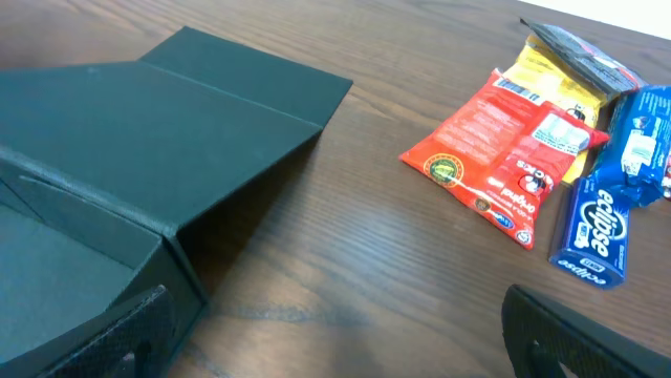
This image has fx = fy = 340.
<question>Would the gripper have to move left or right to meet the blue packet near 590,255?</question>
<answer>right</answer>
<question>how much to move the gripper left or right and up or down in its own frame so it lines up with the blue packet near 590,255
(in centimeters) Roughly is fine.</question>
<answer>right by 16cm / down by 6cm</answer>
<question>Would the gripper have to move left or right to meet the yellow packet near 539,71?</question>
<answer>right</answer>
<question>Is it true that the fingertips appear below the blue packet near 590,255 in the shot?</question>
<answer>yes</answer>
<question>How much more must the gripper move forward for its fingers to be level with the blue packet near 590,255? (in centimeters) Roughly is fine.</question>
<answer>11cm</answer>
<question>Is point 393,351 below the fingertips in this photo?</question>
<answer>yes</answer>
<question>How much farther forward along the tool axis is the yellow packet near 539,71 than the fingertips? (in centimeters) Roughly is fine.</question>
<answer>27cm</answer>
